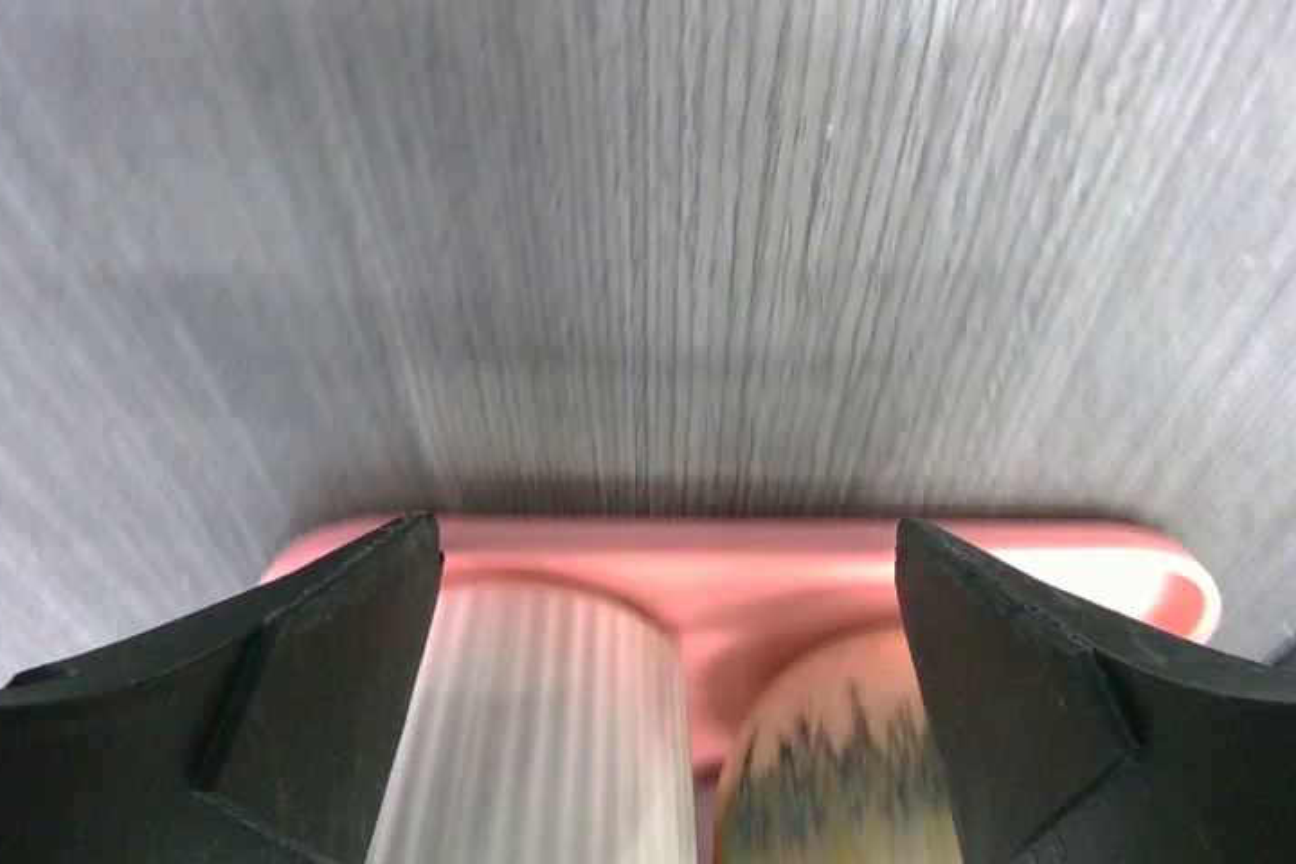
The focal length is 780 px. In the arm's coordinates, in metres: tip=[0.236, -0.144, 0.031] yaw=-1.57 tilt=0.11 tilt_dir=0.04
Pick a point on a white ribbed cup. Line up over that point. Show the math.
White ribbed cup: at (537, 738)
Going straight down, the gripper lands at: (666, 467)
Gap right in the picture ~ -0.023 m
Gap up in the picture ~ -0.022 m
Picture right, in the arm's axes = (cos(yaw), sin(yaw)) = (cos(-1.57), sin(-1.57)) = (0.001, -1.000)
Picture up, in the arm's axes = (-sin(yaw), cos(yaw)) = (1.000, 0.001)
Move = gap right * picture right + gap up * picture up = -0.023 * (0.001, -1.000) + (-0.022) * (1.000, 0.001) = (-0.022, 0.023) m
New position = tip + move = (0.236, -0.144) + (-0.022, 0.023) = (0.214, -0.121) m
Distance to move = sqrt((-0.022)**2 + 0.023**2) = 0.032 m
Already lined up (within 0.02 m)? 0.032 >= 0.02, so no
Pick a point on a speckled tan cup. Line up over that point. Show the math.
Speckled tan cup: at (841, 765)
Going straight down, the gripper lands at: (666, 467)
Gap right in the picture ~ 0.036 m
Gap up in the picture ~ -0.044 m
Picture right, in the arm's axes = (cos(yaw), sin(yaw)) = (cos(-1.57), sin(-1.57)) = (0.001, -1.000)
Picture up, in the arm's axes = (-sin(yaw), cos(yaw)) = (1.000, 0.001)
Move = gap right * picture right + gap up * picture up = 0.036 * (0.001, -1.000) + (-0.044) * (1.000, 0.001) = (-0.044, -0.036) m
New position = tip + move = (0.236, -0.144) + (-0.044, -0.036) = (0.192, -0.180) m
Distance to move = sqrt((-0.044)**2 + (-0.036)**2) = 0.057 m
Already lined up (within 0.02 m)? 0.057 >= 0.02, so no
